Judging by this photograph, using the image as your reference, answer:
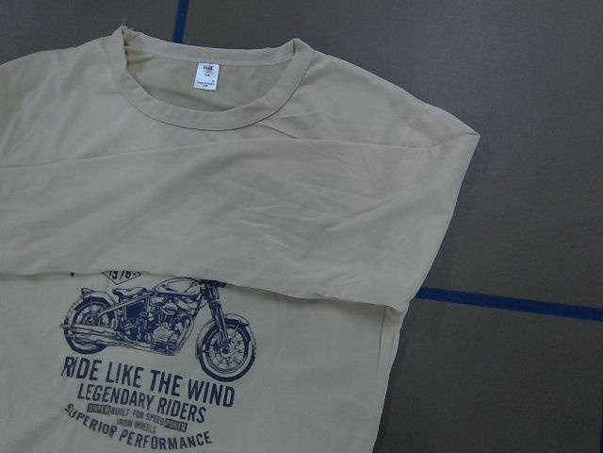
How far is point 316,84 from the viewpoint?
0.39 meters

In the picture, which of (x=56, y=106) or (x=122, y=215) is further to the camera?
(x=56, y=106)

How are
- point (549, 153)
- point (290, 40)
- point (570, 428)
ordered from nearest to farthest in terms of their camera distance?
point (570, 428), point (549, 153), point (290, 40)

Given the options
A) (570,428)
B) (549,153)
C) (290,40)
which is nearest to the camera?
(570,428)

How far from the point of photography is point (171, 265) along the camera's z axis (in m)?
0.38

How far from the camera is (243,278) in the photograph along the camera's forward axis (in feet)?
1.21

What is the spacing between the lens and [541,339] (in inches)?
13.65

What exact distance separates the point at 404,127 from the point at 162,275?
9.70 inches

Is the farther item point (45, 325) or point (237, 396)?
point (45, 325)

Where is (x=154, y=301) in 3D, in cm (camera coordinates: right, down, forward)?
(-12.8, 6.6, 37.9)

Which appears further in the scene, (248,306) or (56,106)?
(56,106)

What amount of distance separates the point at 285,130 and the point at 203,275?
0.482 feet

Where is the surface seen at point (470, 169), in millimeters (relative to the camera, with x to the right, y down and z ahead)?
(143, -47, 371)

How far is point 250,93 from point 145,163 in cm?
11.5

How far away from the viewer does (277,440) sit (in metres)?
0.35

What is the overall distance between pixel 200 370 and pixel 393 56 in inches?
12.70

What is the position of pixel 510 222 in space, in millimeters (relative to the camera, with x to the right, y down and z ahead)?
(172, -2, 362)

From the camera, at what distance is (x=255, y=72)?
1.320 ft

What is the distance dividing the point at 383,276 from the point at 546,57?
0.24 meters

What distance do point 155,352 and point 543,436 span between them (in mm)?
320

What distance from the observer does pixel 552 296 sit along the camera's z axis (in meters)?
0.35

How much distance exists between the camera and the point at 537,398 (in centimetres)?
34.1

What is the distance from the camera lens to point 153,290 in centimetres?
38.0
